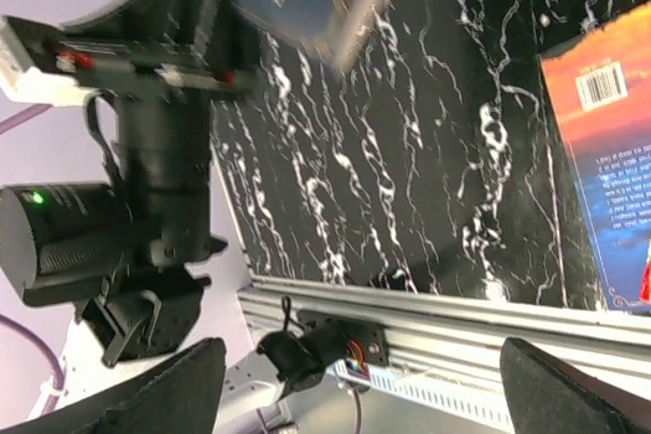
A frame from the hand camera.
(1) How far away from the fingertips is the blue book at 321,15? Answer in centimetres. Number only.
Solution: 20.2
